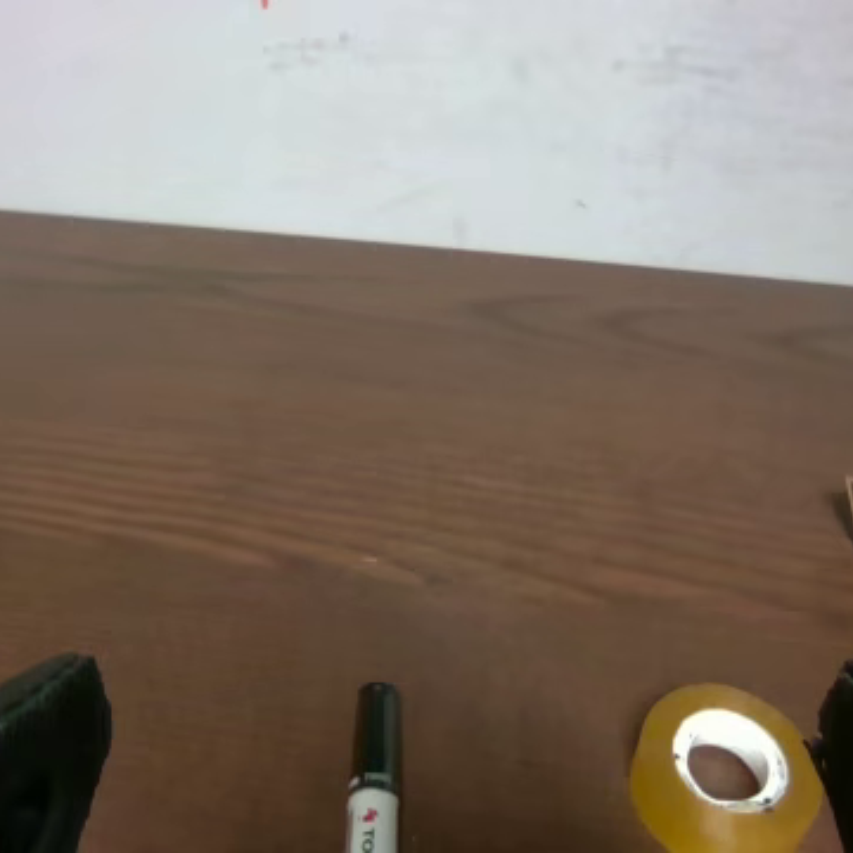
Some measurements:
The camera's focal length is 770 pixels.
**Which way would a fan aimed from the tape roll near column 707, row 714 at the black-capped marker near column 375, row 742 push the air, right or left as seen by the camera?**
left

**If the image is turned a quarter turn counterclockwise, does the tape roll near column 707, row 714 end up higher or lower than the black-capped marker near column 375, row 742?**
higher

